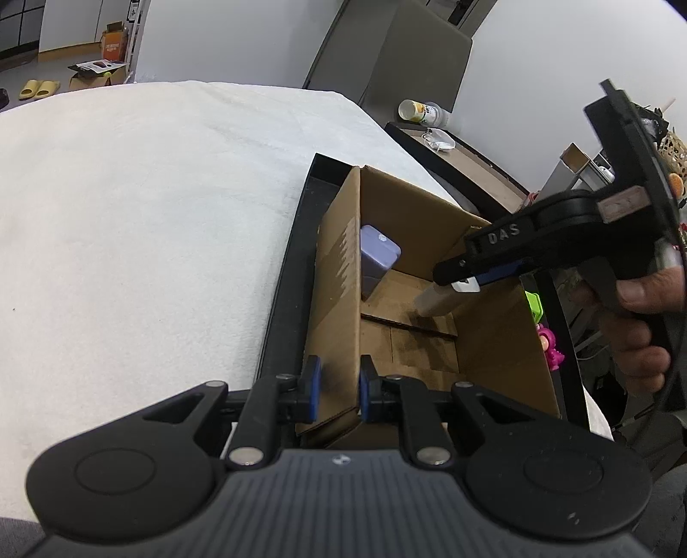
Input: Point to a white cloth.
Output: (150, 215)
